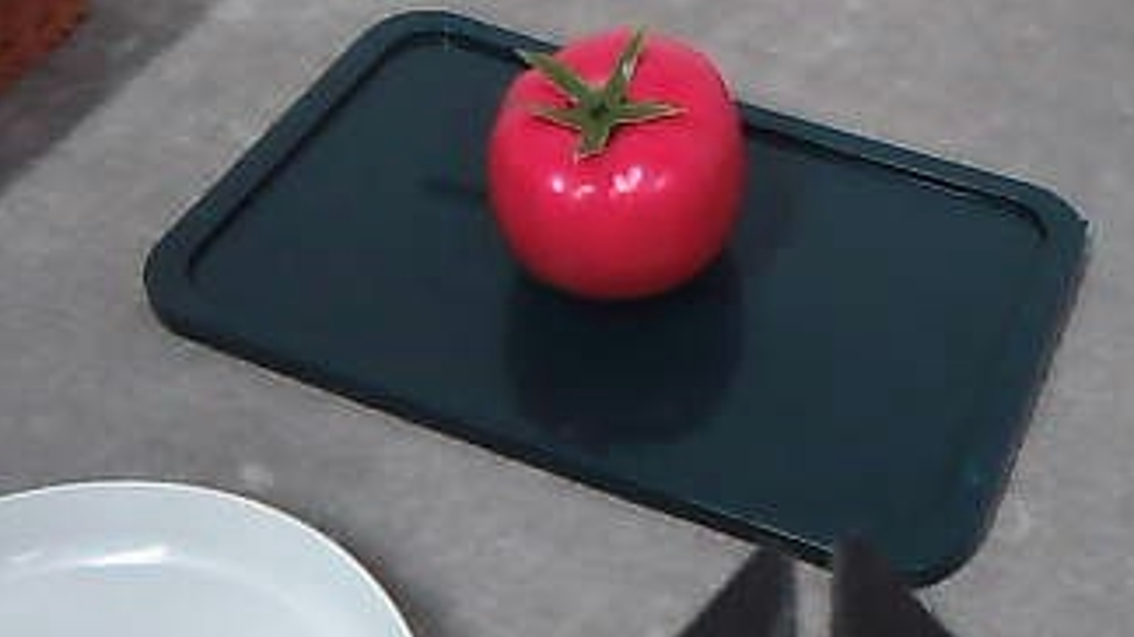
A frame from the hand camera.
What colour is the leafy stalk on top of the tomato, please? The leafy stalk is green.
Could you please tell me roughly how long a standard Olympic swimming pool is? 50 metres
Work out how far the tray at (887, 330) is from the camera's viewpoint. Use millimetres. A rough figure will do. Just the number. 490
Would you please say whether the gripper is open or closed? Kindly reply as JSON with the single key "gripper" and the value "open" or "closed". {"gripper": "open"}
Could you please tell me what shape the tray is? The tray is a rectangle with rounded corners.
